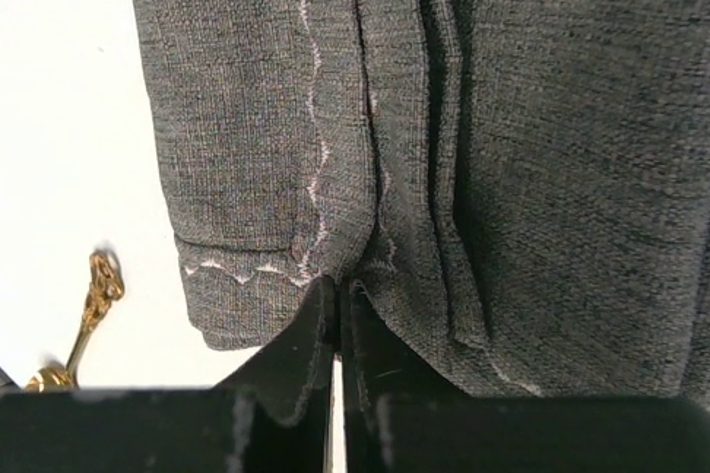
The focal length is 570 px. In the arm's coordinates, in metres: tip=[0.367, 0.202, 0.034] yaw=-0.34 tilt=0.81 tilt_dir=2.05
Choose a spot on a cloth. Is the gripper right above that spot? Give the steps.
Cloth: pixel (529, 89)
Spot straight below the gripper: (373, 268)
Offset right in the image ≈ 0.044 m
Offset up in the image ≈ 0.055 m
Image right, in the arm's axes = (cos(yaw), sin(yaw)) = (cos(-0.34), sin(-0.34)) = (0.943, -0.333)
Image up, in the arm's axes = (-sin(yaw), cos(yaw)) = (0.333, 0.943)
Move = offset right * image right + offset up * image up = 0.044 * (0.943, -0.333) + 0.055 * (0.333, 0.943) = (0.060, 0.037) m
Target = tip + move = (0.367, 0.202) + (0.060, 0.037) = (0.427, 0.239) m
Length of the move = sqrt(0.060^2 + 0.037^2) = 0.070 m
Lined up (within 0.02 m)? 0.070 >= 0.02, so no
